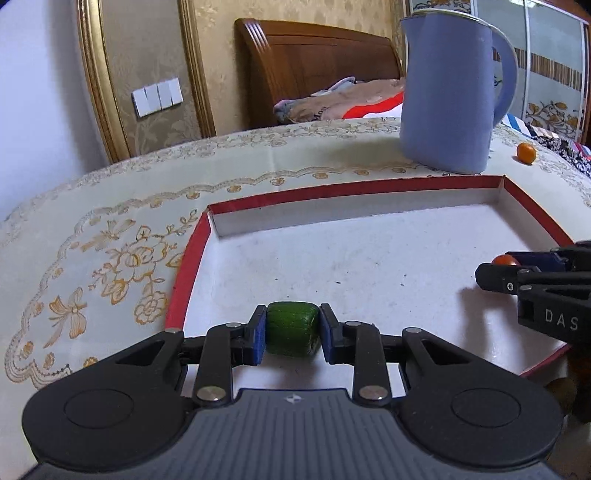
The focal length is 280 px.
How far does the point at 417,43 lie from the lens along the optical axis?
0.270 meters

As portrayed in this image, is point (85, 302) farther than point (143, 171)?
No

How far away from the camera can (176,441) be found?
0.138 ft

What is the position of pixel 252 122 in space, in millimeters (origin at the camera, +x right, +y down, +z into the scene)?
(-178, -542, 1125)

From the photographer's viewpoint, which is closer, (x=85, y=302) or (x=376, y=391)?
(x=376, y=391)

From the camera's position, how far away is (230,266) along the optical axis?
21.6cm

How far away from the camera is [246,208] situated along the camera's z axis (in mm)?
231

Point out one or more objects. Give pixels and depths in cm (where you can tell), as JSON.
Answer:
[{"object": "floral cloth", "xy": [111, 258], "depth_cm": 24.2}, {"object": "small orange fruit", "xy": [525, 153]}, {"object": "red-rimmed white tray", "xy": [355, 192], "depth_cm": 23.9}, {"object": "tomato", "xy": [507, 260]}, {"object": "tall blue kettle", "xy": [449, 92], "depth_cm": 27.8}]

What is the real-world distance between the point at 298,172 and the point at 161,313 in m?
0.236

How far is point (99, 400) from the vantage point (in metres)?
0.048

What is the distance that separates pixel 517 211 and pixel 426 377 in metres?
0.266

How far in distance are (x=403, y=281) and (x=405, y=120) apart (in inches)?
11.24

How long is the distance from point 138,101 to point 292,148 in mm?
616

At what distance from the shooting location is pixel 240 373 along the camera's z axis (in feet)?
0.484

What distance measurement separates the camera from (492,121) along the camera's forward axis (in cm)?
30.2

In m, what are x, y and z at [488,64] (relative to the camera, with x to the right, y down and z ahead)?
(0.268, -0.249, 0.244)

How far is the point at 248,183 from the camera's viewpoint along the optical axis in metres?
0.333

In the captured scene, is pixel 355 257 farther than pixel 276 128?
No
